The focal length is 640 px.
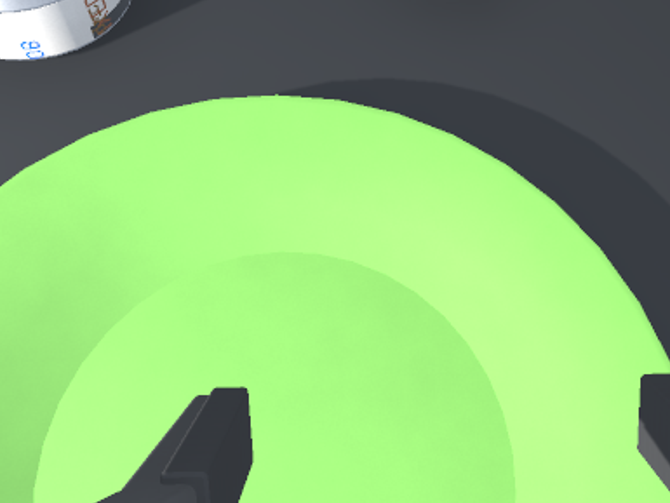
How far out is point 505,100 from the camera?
279 mm

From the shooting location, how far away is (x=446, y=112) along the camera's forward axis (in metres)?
0.275

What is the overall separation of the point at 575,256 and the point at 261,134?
12.4cm

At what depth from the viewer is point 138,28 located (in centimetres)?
28.0

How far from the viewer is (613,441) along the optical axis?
0.210 m

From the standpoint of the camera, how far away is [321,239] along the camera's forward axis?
0.793ft

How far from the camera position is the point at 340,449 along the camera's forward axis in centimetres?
21.5

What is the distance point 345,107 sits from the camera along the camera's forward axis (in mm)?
244

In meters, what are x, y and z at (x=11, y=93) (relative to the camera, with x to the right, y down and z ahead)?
(-0.128, -0.063, 0.264)

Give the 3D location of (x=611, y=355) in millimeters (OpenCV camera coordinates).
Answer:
(96, 36, 218)

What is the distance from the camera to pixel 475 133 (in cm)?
27.2
